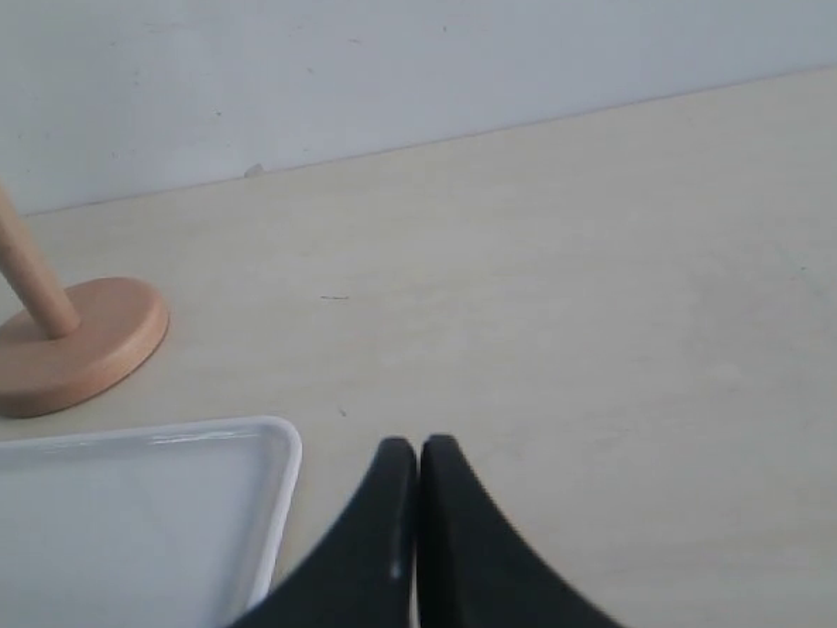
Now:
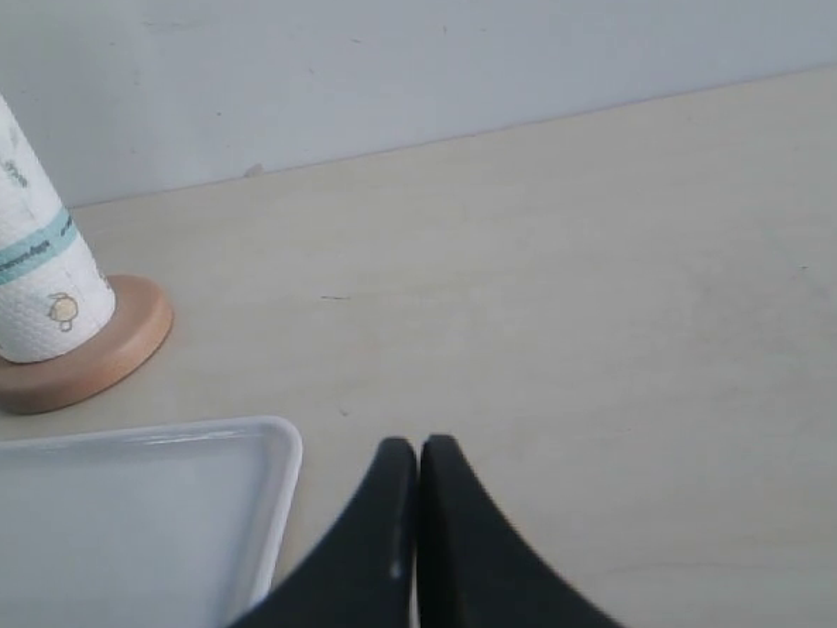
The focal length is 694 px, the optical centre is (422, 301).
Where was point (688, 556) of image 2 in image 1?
[689, 554]
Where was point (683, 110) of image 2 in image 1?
[679, 111]
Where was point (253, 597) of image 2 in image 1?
[252, 597]
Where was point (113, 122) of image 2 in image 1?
[108, 123]
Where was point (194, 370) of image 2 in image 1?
[191, 371]
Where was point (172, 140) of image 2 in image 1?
[168, 141]
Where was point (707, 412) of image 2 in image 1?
[707, 410]
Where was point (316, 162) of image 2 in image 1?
[313, 164]
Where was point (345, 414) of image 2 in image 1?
[343, 414]
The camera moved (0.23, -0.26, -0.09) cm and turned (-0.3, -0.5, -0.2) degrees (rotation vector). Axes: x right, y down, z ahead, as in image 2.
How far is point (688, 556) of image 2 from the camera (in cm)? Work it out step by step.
Same point in image 1: (689, 554)
Lens distortion: small
Without the rotation = (689, 554) rotated by (0.3, 0.5, 0.2) degrees = (695, 552)
Disparity in x = 695 − 688 = 7 px, too small to triangulate
Depth by eye ≈ 28.6 cm
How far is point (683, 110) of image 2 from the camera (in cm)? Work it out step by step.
Same point in image 1: (679, 111)
Lens distortion: small
Without the rotation = (679, 111) rotated by (0.3, 0.5, 0.2) degrees = (687, 107)
Disparity in x = 687 − 683 = 4 px, too small to triangulate
Depth by eye ≈ 62.8 cm
